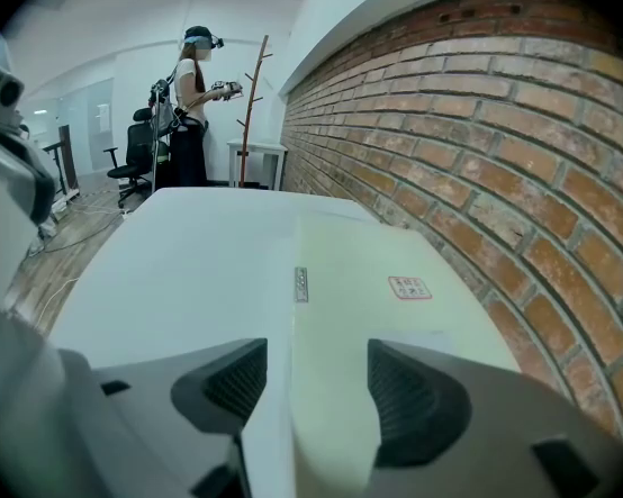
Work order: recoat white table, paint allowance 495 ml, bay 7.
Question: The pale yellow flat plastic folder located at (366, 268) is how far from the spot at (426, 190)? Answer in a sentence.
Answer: The Euclidean distance from the spot at (426, 190) to the pale yellow flat plastic folder located at (366, 268) measures 31.7 centimeters.

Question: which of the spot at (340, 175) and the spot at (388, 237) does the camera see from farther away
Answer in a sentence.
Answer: Comparing how far the spot at (340, 175) and the spot at (388, 237) are from the camera, the farther is the spot at (340, 175).

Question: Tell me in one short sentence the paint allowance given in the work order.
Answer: The paint allowance is 495 ml.

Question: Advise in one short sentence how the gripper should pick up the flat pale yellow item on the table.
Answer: Grip it gently by one edge so that it doesn't bend or crease.

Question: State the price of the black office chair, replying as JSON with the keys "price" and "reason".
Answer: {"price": null, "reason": "The photo doesn't show what the chair cost."}

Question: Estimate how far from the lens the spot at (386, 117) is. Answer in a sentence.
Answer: The range from the camera to the spot at (386, 117) is 42.0 centimeters.

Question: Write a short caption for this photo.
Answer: Robot gripper over a white table

